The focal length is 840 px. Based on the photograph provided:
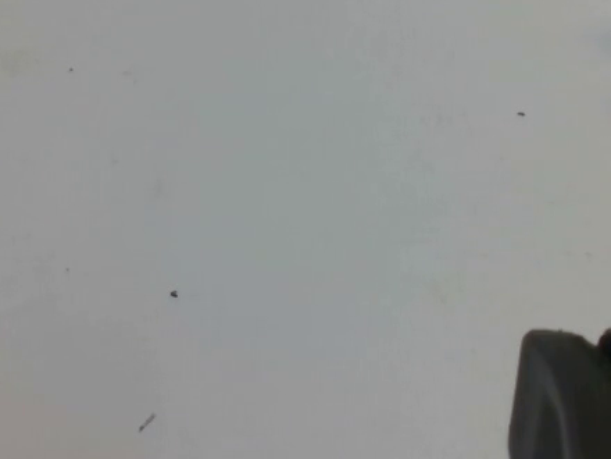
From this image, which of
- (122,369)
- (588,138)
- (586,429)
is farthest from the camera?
(588,138)

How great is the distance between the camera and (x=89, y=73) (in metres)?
0.366

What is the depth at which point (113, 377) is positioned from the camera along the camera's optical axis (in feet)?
0.887

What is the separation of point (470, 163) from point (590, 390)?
0.233 metres

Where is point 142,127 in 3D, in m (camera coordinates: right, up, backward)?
(-0.067, 0.042, -0.344)

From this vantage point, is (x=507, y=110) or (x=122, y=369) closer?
(x=122, y=369)

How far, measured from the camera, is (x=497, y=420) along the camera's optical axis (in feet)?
0.840

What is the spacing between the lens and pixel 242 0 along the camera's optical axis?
0.397 metres

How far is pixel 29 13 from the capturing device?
1.293 feet

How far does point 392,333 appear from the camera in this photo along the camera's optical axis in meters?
0.278

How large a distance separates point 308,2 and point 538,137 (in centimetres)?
12.8

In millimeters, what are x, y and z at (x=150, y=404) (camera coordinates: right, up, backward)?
(-49, -55, -265)

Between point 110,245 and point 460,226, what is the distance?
12.7 centimetres

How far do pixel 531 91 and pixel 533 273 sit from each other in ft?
0.310

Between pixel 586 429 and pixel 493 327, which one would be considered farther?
pixel 493 327

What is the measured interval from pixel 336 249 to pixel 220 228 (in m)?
0.044

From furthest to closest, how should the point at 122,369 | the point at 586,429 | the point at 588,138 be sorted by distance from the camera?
the point at 588,138
the point at 122,369
the point at 586,429

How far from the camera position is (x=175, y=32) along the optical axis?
0.383 metres

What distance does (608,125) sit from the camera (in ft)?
1.107

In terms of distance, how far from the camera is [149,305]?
28.9 centimetres

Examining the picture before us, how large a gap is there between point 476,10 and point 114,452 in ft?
0.828

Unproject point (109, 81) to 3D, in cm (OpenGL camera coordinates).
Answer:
(-8.5, 6.4, -36.2)
